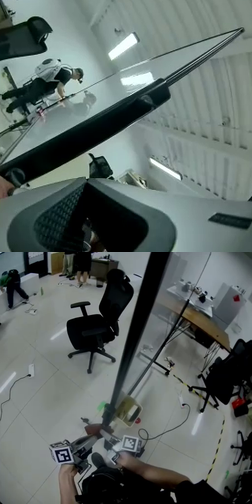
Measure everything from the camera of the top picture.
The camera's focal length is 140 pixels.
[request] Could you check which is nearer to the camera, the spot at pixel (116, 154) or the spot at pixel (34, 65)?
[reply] spot at pixel (34, 65)
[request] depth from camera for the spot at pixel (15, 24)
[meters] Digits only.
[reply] 2.21
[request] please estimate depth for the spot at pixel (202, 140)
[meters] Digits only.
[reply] 2.58
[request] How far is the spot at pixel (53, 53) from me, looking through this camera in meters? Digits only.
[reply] 2.93
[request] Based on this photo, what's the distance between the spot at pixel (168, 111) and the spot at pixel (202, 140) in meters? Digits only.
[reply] 0.94
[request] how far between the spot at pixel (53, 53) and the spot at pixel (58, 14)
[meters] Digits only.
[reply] 1.19
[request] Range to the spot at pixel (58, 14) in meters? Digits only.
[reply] 2.72
